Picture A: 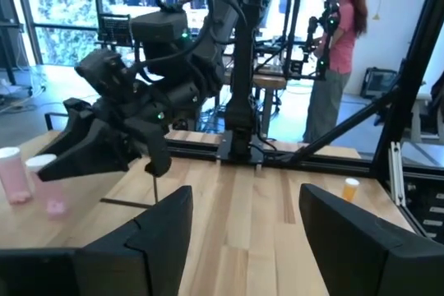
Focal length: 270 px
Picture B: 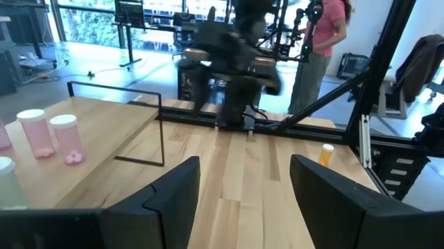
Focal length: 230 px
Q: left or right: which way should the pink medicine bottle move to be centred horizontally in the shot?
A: Right.
